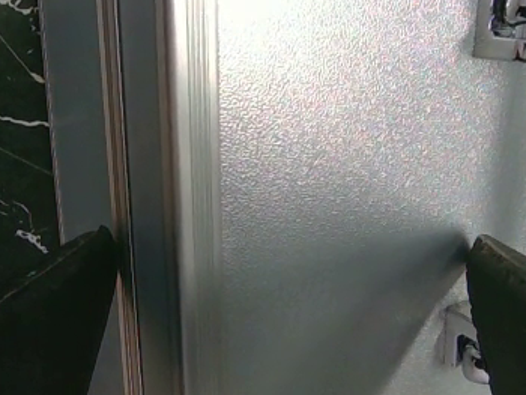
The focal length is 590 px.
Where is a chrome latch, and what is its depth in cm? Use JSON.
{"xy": [460, 344], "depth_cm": 15.2}
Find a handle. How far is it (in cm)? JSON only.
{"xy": [520, 9], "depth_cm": 12.9}
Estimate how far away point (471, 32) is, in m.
0.132
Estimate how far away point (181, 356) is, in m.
0.115
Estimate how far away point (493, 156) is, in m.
0.147
